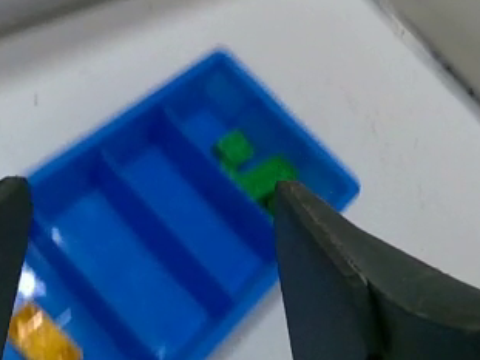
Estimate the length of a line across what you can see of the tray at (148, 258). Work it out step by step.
Actual size: about 19.6 cm
Opposite edges: (47, 164), (231, 329)
Size in pixels = sqrt((231 - 47)^2 + (329 - 164)^2) = 247 px
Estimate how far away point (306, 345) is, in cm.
11.3
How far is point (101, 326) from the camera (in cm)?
51.5
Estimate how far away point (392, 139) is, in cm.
74.5
